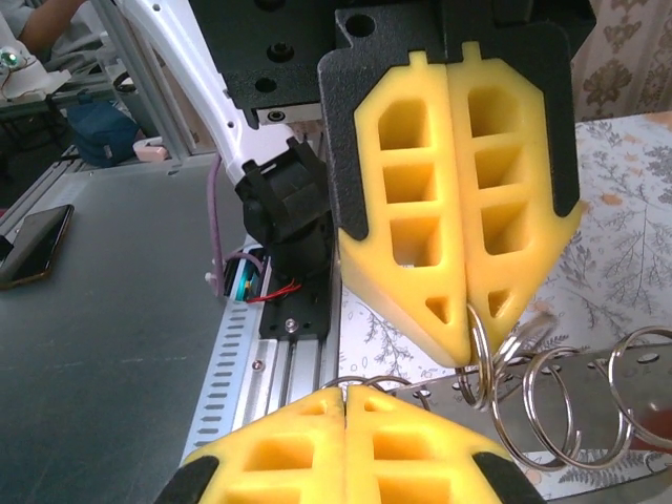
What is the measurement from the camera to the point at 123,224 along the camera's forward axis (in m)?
0.608

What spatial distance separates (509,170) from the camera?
0.287ft

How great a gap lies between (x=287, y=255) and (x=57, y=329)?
0.298m

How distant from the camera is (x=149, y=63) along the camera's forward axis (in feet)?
2.024

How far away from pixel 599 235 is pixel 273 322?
0.359 meters

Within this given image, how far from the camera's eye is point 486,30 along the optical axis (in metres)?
0.080

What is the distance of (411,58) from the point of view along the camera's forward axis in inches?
3.18

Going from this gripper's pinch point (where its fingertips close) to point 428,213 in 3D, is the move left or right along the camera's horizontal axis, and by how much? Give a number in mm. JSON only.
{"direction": "right", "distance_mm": 17}

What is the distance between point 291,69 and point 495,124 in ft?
0.178

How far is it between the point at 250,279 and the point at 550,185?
1.408ft

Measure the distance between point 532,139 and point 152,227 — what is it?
592mm

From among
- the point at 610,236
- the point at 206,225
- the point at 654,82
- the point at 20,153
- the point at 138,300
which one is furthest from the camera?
the point at 20,153

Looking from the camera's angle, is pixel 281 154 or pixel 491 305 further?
pixel 281 154

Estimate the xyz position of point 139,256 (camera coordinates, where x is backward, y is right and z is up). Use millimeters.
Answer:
(-546, -268, -7)

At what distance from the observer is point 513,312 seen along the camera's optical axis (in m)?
0.085

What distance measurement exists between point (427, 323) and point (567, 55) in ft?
0.200

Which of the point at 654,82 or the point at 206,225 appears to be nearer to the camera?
the point at 206,225

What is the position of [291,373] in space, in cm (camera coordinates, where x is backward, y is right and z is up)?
(-38.5, -4.5, -11.4)

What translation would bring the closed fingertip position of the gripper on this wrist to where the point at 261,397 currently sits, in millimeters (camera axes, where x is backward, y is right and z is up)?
(-278, -71, -97)

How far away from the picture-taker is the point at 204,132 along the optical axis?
0.714 meters

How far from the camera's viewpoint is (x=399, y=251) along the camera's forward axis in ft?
0.303

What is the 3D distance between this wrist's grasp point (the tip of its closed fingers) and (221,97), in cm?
32.7

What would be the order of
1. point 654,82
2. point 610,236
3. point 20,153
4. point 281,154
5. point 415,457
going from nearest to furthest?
point 415,457 → point 281,154 → point 610,236 → point 654,82 → point 20,153

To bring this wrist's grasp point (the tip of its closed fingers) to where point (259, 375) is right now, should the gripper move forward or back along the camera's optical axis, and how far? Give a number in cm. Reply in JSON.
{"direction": "forward", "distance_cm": 29.4}

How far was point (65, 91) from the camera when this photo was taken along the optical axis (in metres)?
1.034

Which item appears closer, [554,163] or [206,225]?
[554,163]

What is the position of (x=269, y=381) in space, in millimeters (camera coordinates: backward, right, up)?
(-381, -65, -121)
